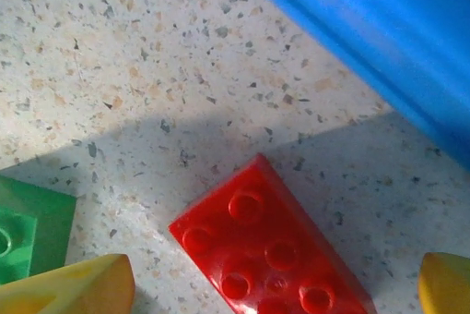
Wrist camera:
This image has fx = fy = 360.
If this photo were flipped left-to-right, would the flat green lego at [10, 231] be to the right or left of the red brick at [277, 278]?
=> right
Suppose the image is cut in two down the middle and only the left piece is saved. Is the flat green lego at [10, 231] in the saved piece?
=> yes
